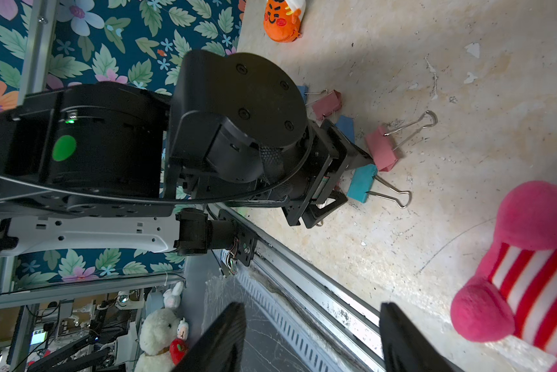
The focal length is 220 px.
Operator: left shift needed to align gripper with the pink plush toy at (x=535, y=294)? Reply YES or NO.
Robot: NO
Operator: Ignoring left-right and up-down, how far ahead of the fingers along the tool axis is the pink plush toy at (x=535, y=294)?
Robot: 0.033m
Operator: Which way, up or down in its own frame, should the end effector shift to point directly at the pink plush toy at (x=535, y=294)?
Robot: down
